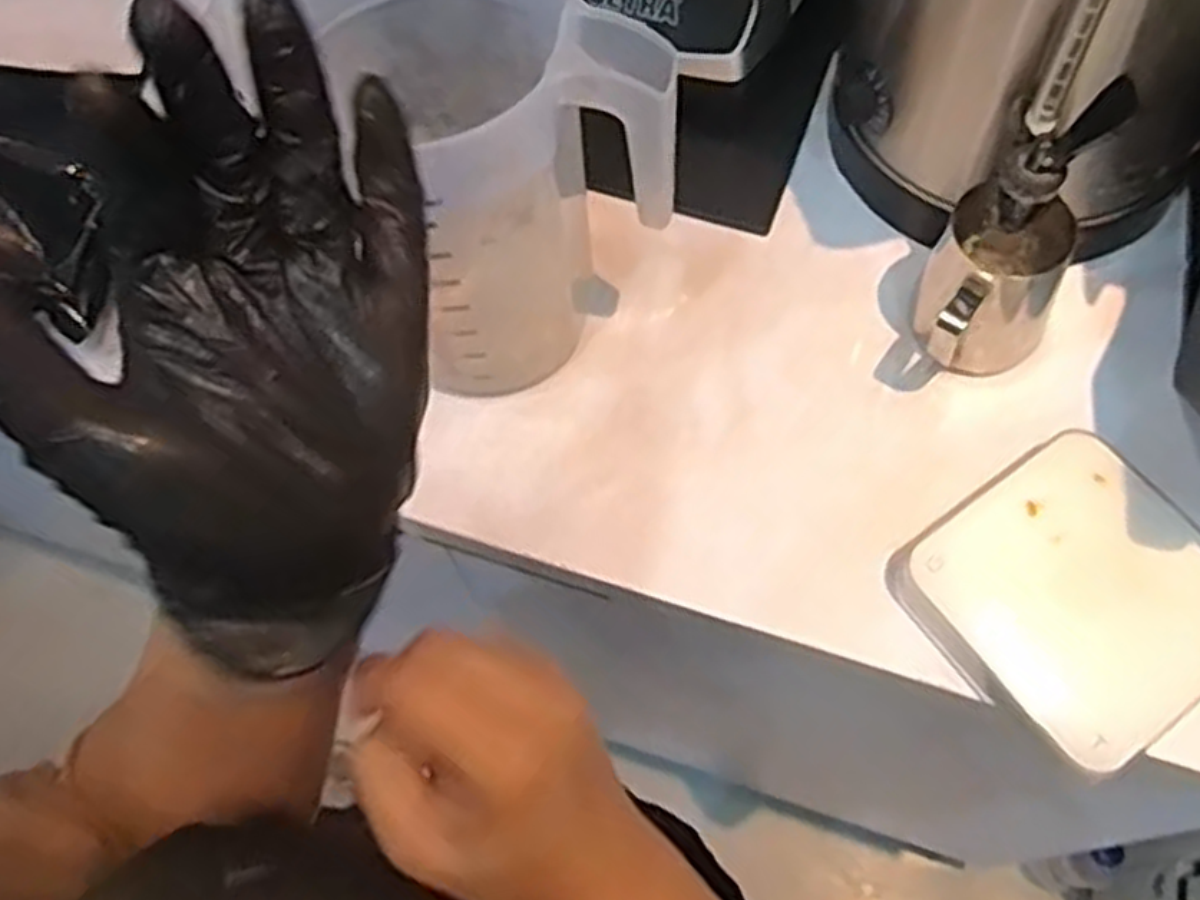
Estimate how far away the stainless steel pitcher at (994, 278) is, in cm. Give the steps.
Edge pixels: (1055, 196), (989, 376)
Actual size: about 12.2 cm
Apparent size = sqrt((1055 - 989)^2 + (376 - 196)^2) = 192 px
Focal length: about 1010 px
Depth = focal length * actual size / apparent size = 1010 * 12.2 / 192 = 64.2 cm
